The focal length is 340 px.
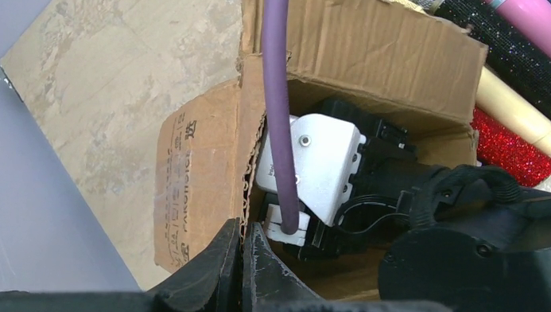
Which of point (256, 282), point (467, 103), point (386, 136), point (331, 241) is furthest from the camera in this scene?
point (467, 103)

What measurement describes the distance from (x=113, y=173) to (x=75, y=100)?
0.135 meters

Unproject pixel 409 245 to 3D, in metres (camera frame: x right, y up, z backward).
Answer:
(0.054, -0.036, -0.138)

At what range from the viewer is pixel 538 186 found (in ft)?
1.250

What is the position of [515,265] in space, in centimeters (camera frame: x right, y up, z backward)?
(7.8, -3.6, -11.2)

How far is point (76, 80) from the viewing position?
1.737 ft

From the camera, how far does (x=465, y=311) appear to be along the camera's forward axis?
0.123 m

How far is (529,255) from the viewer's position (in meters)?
0.109

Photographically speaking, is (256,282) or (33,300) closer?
(33,300)

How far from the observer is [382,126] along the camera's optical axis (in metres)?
0.245

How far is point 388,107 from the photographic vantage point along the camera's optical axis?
24.1 centimetres

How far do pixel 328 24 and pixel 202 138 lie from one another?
0.323 feet

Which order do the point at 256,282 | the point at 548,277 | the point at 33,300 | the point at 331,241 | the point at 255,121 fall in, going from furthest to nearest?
1. the point at 331,241
2. the point at 255,121
3. the point at 548,277
4. the point at 256,282
5. the point at 33,300

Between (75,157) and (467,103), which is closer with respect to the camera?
(467,103)

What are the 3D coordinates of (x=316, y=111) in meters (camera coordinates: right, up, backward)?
(0.028, 0.030, -0.242)

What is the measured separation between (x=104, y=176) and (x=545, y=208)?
521mm

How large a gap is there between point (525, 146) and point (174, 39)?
1.478ft

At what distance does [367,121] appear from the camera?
0.777ft

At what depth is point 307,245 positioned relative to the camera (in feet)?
0.688

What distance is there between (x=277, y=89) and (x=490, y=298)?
0.105m

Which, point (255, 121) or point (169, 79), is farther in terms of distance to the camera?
point (169, 79)

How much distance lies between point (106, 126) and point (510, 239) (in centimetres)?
52.2

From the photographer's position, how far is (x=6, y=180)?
0.464 meters
